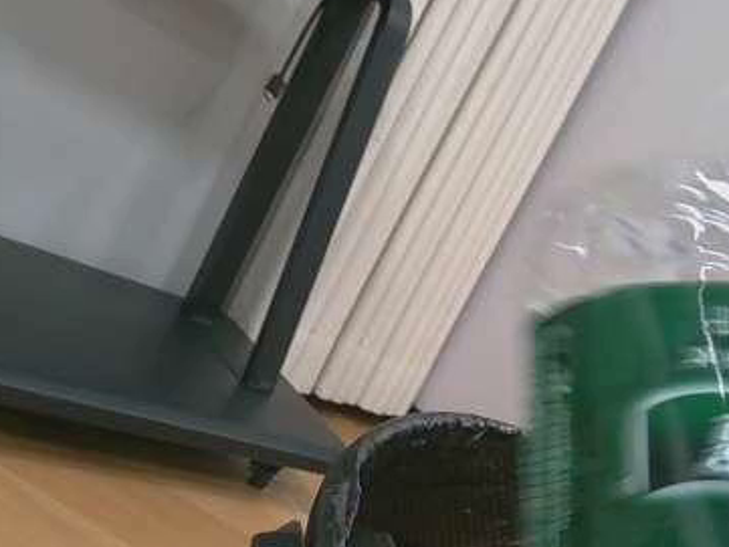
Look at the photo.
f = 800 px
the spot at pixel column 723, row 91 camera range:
1200 mm
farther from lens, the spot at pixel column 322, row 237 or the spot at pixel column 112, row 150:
the spot at pixel column 112, row 150
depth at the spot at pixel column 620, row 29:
1348 mm
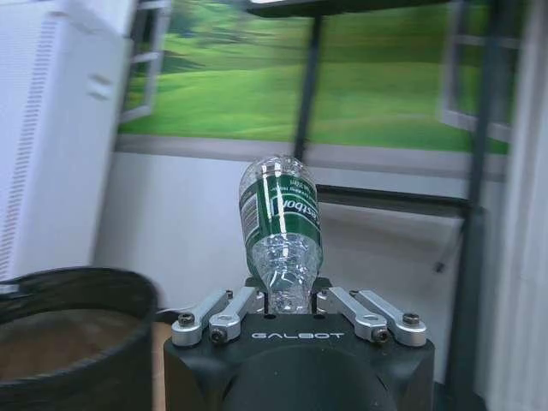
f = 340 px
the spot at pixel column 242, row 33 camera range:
1371 mm
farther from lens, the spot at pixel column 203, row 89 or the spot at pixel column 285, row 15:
the spot at pixel column 203, row 89
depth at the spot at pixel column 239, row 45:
1373 mm
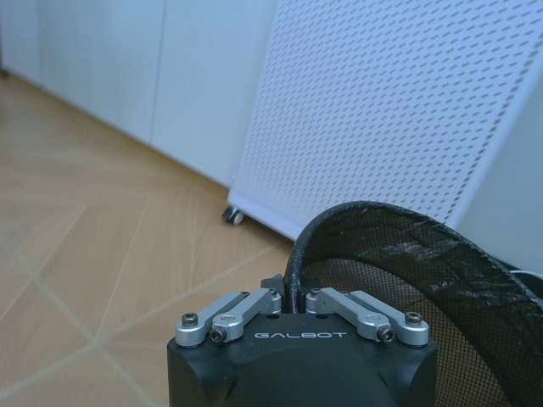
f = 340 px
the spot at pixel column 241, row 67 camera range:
903 mm
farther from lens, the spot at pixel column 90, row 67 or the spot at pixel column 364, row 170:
the spot at pixel column 90, row 67
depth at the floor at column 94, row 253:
709 mm
